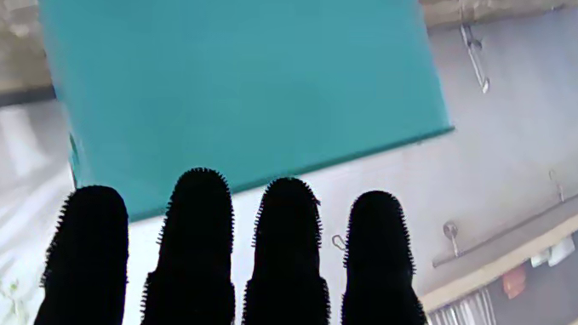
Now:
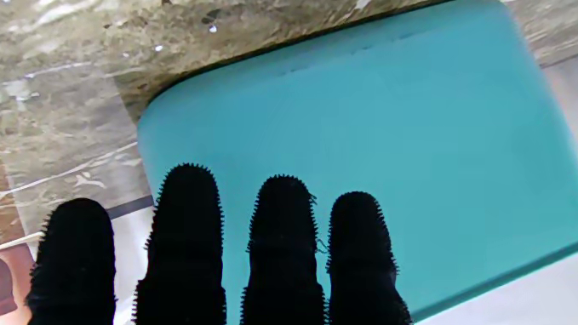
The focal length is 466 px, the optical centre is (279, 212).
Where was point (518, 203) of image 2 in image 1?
[386, 95]
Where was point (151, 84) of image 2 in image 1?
out of view
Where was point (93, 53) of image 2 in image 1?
out of view
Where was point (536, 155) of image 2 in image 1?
[404, 59]
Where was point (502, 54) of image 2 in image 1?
out of view
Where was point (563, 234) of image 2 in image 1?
[417, 125]
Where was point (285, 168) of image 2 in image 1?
[191, 25]
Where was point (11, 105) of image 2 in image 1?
out of view
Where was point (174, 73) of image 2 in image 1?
out of view
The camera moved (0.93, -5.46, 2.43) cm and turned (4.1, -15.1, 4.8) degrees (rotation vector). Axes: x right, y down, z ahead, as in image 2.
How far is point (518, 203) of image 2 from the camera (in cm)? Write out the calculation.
Same point in image 1: (386, 95)
Lens distortion: small
Without the rotation = (386, 95) rotated by (-4.1, 15.1, -4.8) degrees = (514, 106)
Disparity in y = 106 - 203 = -97 px
Pixels from centre = 106 - 212 = -106 px
Depth = (focal length * move down - pixels from centre * move ahead) / disparity = (466 * (-5.46) - (-106) * 2.43) / (-97) = (-2544.36 - (-257.58)) / (-97) = -2286.78 / (-97) = 23.6 cm
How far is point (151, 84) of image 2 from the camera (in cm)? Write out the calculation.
Same point in image 1: out of view, so can't triangulate
Depth by eye ≈ 22.3 cm
